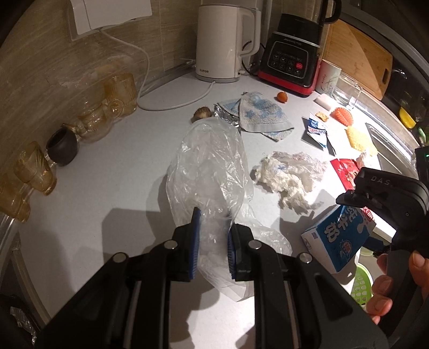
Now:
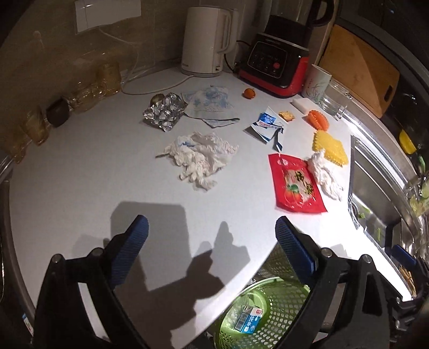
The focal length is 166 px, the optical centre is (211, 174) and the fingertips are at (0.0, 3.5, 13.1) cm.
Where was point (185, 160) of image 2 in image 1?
[282, 185]
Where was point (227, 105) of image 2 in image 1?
[282, 115]
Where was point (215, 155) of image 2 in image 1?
[312, 175]
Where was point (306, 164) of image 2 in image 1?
[356, 163]
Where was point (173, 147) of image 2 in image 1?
[266, 173]
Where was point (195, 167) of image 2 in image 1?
[299, 192]
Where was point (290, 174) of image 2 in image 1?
[352, 176]
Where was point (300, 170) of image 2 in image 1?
[355, 170]
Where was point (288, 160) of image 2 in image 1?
[346, 163]
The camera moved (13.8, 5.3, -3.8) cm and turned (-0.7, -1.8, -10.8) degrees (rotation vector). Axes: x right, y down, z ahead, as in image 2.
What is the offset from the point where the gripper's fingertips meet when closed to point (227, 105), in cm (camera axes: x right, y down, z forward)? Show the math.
Match in image 1: (282, 115)
Lens distortion: too large to triangulate
Depth by eye ~ 32.5 cm
Right of the camera ~ 3.4 cm
Down from the camera ~ -14.4 cm
Offset = (right, down, depth) - fingertips = (3.4, -14.4, 32.5) - (0.0, 3.5, 13.1) = (3.4, -17.9, 19.4) cm
Between the fingers? no
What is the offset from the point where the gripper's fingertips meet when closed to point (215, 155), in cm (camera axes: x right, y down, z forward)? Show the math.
Match in image 1: (312, 175)
Lens distortion: too large to triangulate
Depth by eye ~ 23.1 cm
Right of the camera ~ 0.5 cm
Down from the camera ~ -2.8 cm
Offset = (right, down, depth) - fingertips = (0.5, -2.8, 23.1) - (0.0, 3.5, 13.1) = (0.5, -6.3, 10.0) cm
Between the fingers? no
